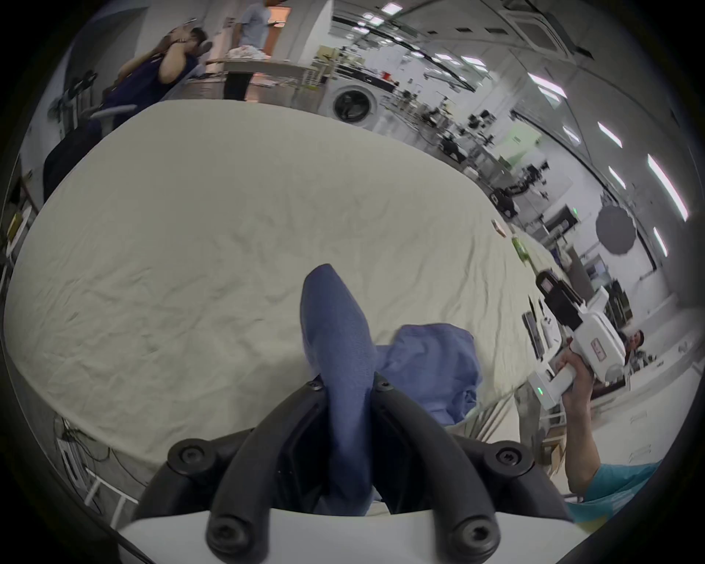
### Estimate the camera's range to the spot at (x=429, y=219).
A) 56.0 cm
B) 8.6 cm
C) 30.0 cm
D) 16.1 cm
A

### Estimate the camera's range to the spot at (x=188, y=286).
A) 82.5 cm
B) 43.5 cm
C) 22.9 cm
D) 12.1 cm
C

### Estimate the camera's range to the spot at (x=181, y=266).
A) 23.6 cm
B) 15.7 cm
A

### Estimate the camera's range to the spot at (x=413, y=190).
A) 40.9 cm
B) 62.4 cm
B

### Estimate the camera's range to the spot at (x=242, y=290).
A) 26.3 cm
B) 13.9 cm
A

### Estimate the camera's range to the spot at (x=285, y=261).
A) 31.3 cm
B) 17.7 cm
A

